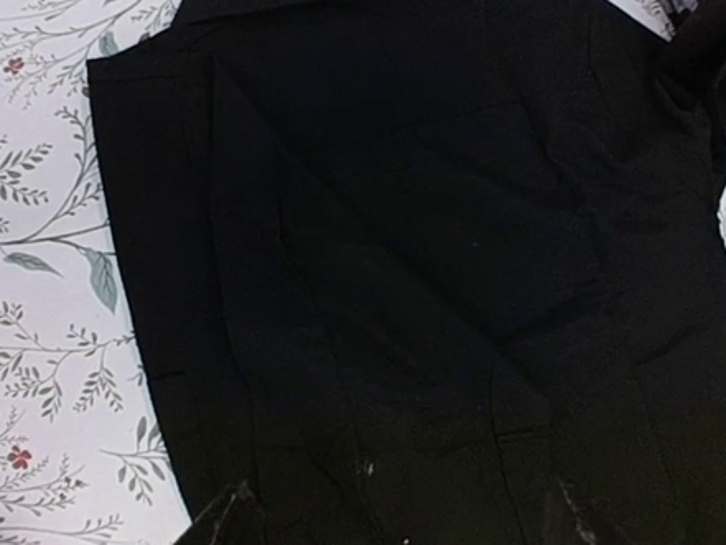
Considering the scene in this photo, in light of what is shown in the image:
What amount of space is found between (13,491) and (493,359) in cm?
28.0

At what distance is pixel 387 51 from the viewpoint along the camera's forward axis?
33.2 centimetres

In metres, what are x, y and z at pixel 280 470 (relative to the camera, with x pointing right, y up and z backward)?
(-0.043, -0.101, -0.274)

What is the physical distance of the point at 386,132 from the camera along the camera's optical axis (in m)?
0.323

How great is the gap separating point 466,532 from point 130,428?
0.185 meters

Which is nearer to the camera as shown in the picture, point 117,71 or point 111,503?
point 111,503

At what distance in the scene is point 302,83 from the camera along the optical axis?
0.322 meters

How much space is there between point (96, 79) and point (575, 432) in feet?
1.167

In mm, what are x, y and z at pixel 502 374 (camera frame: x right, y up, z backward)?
(76, -56, -297)

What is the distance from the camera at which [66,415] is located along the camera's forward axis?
0.897 feet

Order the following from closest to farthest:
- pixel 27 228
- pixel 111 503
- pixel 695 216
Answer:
pixel 111 503, pixel 27 228, pixel 695 216

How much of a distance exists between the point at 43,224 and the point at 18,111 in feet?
0.272

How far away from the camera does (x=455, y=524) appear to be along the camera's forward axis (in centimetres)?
27.3

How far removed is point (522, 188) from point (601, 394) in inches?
5.25

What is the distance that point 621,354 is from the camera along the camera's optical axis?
31.4 centimetres

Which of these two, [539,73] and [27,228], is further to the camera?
[539,73]

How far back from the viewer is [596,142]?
341 millimetres

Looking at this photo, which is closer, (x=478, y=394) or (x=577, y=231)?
(x=478, y=394)

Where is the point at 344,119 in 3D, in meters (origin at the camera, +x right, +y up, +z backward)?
(-0.011, 0.089, -0.320)

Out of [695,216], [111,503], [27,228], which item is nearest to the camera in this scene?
[111,503]

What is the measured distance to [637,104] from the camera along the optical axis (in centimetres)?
35.2

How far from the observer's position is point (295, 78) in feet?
1.055

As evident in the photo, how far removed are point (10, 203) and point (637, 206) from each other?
0.394 metres
